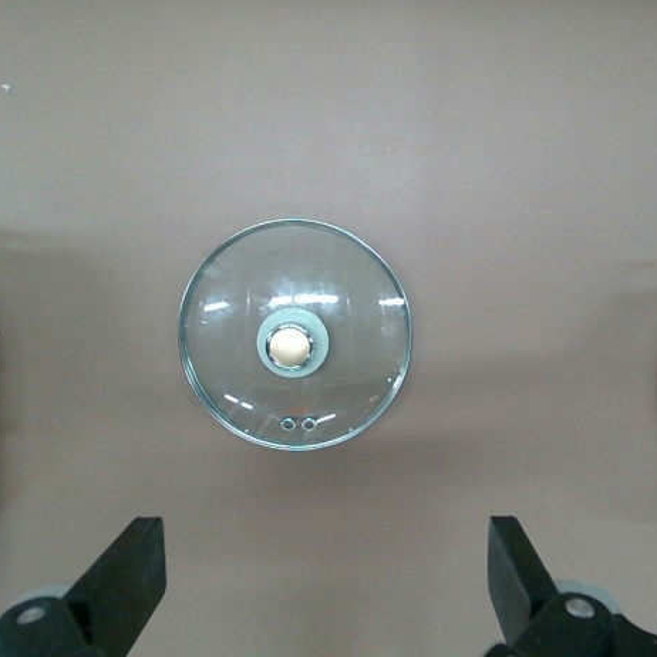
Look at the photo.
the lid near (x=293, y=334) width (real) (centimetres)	23.8
